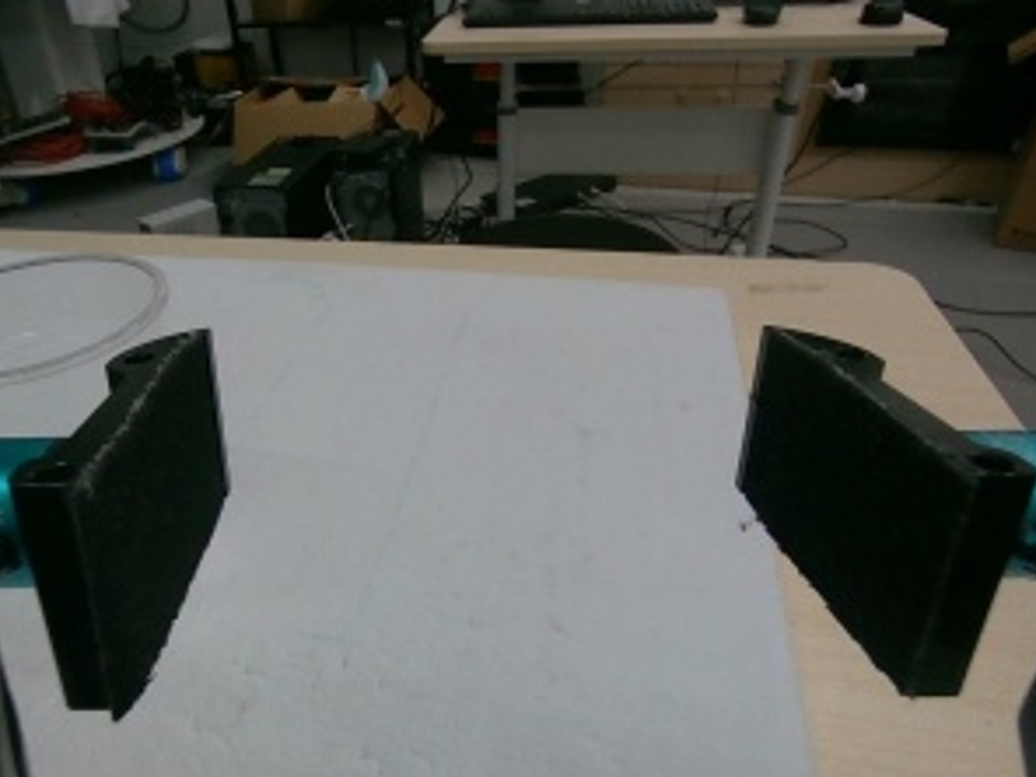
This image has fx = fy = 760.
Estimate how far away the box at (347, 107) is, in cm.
265.4
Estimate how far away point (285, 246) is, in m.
0.483
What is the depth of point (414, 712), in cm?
20.0
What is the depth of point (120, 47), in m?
3.065
